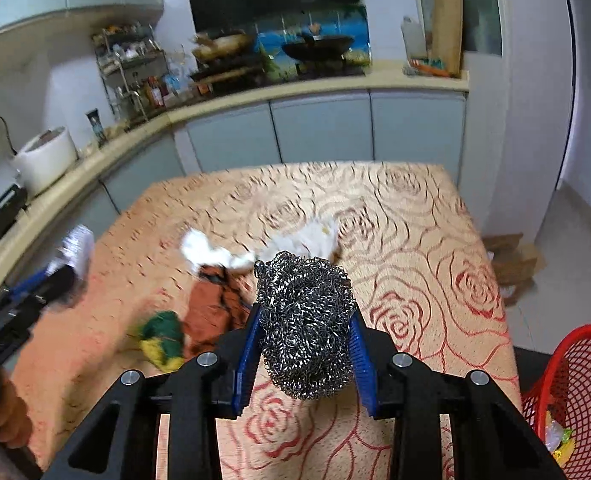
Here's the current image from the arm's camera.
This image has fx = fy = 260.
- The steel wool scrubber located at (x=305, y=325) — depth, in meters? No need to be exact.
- 0.10 meters
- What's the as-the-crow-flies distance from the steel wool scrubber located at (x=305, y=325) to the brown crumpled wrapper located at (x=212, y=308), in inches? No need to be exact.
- 5 inches
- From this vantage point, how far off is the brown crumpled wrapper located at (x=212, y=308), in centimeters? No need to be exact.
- 20 centimeters
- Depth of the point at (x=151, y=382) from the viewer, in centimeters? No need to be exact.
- 7 centimeters
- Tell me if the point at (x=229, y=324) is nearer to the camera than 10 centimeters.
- no
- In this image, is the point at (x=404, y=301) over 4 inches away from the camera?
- yes
